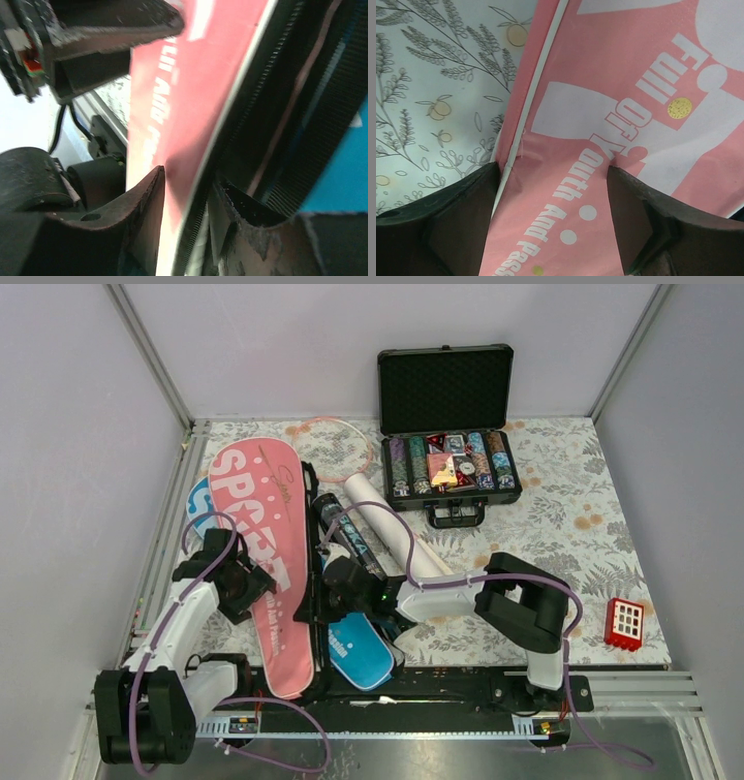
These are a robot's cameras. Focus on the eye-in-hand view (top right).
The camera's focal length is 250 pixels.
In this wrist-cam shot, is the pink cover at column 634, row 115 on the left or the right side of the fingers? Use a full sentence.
The pink cover at column 634, row 115 is positioned to the gripper's right.
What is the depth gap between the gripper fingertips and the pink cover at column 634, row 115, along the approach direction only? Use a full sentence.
The along-axis distance from the fingertips to the pink cover at column 634, row 115 works out to 1.7 cm.
